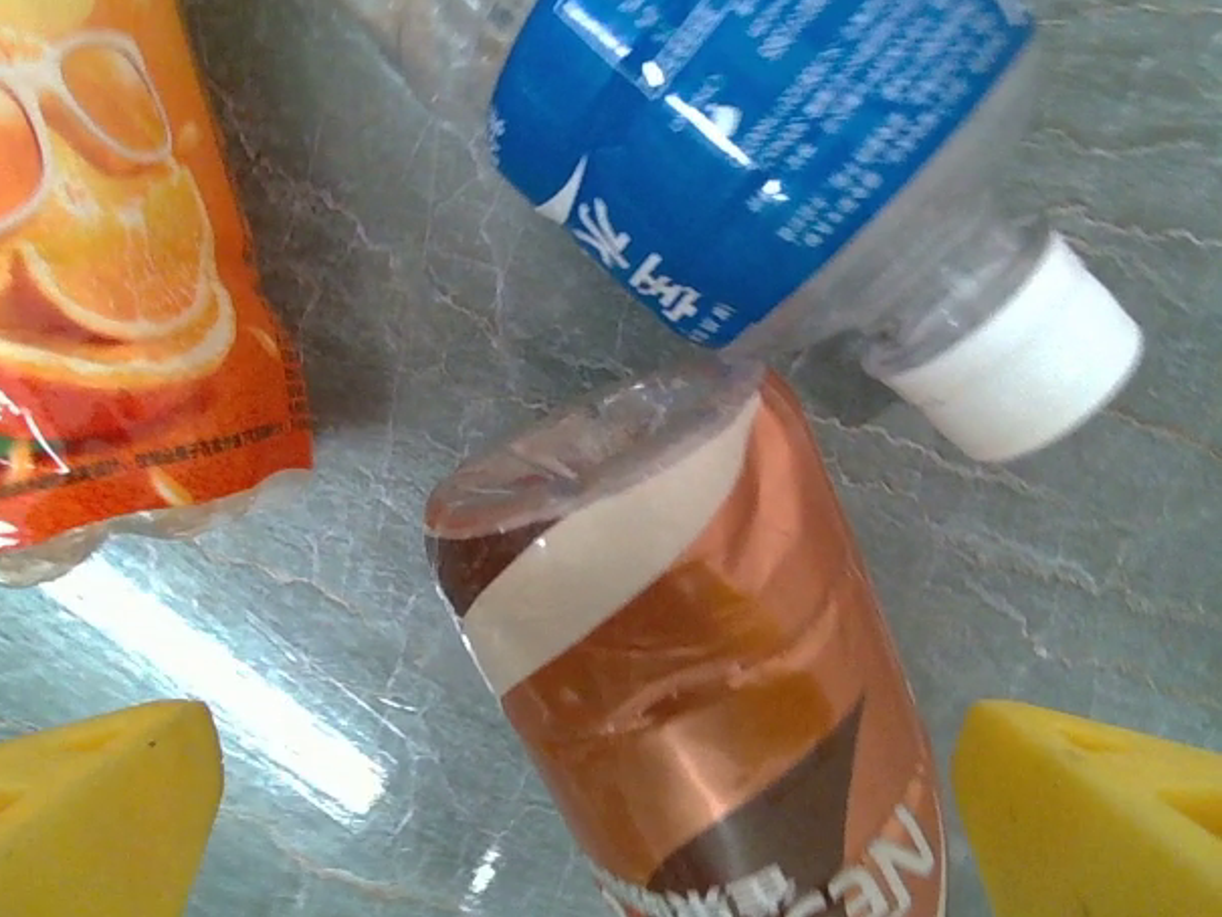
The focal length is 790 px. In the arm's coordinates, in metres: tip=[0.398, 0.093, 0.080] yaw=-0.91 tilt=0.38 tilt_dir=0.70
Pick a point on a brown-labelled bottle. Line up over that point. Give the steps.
Brown-labelled bottle: at (705, 669)
Where the gripper would land: (587, 731)
Gap right in the image ≈ 0.014 m
Gap up in the image ≈ 0.008 m
Image right, in the arm's axes = (cos(yaw), sin(yaw)) = (cos(-0.91), sin(-0.91)) = (0.614, -0.790)
Image up, in the arm's axes = (-sin(yaw), cos(yaw)) = (0.790, 0.614)
Move = gap right × image right + gap up × image up = 0.014 × (0.614, -0.790) + 0.008 × (0.790, 0.614) = (0.015, -0.006) m
Goal = tip + move = (0.398, 0.093) + (0.015, -0.006) = (0.413, 0.087) m
Length of the move = √(0.015² + (-0.006)²) = 0.016 m
Lined up before moving (within 0.02 m)? 0.016 < 0.02, so yes
